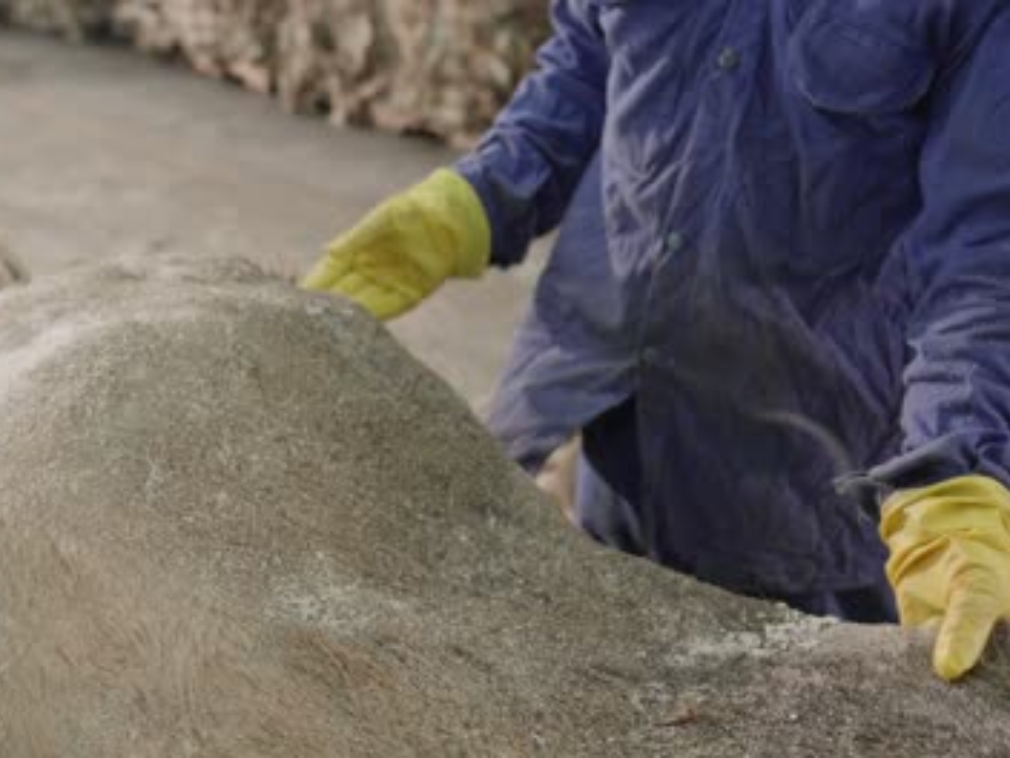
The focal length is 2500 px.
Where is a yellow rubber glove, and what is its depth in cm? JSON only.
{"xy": [959, 567], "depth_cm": 202.0}
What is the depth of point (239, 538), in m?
1.963
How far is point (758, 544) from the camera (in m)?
2.582
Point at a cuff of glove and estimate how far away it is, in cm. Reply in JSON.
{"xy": [951, 518], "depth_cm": 208.0}
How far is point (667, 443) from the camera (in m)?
2.597
